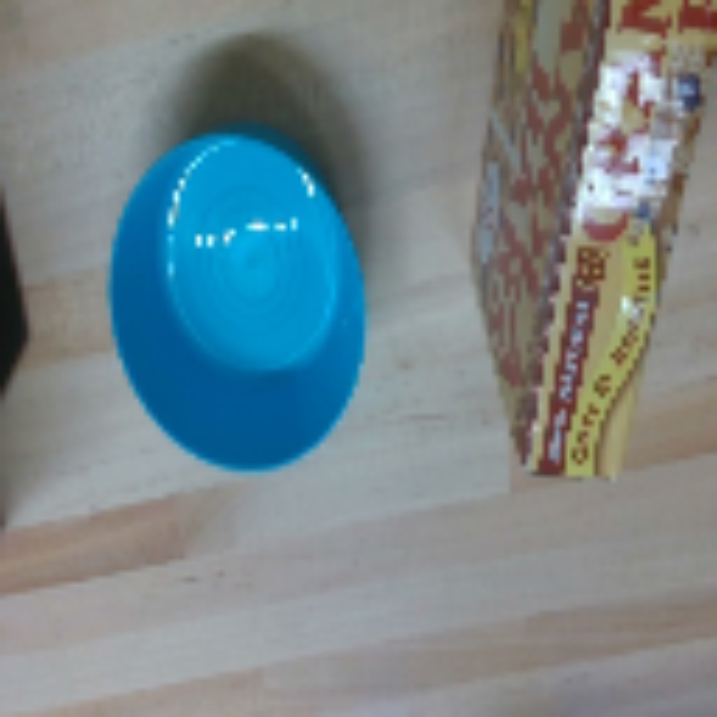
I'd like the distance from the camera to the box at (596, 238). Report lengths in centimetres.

~21.3 cm

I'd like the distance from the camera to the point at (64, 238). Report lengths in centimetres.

~34.7 cm

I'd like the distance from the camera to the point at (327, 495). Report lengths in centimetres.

~40.0 cm

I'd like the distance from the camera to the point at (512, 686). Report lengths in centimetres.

~45.2 cm

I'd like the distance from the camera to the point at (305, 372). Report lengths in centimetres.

~35.4 cm

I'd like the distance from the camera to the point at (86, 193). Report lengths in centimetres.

~33.8 cm

